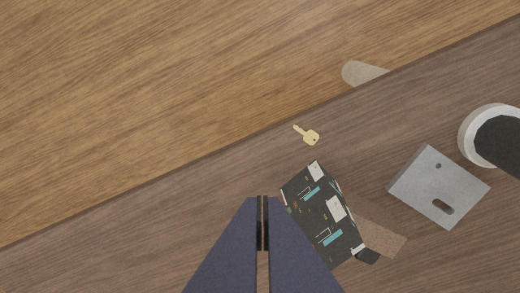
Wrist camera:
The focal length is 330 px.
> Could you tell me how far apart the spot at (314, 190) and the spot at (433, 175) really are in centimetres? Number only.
18
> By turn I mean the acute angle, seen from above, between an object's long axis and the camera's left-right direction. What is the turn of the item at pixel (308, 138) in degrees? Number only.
35
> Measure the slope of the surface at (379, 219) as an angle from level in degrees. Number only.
90
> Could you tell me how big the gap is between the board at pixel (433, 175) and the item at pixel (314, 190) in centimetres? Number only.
7
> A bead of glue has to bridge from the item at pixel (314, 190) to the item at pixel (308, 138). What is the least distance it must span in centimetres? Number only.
2
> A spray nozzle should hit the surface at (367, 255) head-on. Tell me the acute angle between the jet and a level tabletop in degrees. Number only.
89
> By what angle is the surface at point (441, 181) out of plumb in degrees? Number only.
90
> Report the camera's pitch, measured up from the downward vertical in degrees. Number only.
19
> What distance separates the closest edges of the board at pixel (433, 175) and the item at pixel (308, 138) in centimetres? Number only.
13
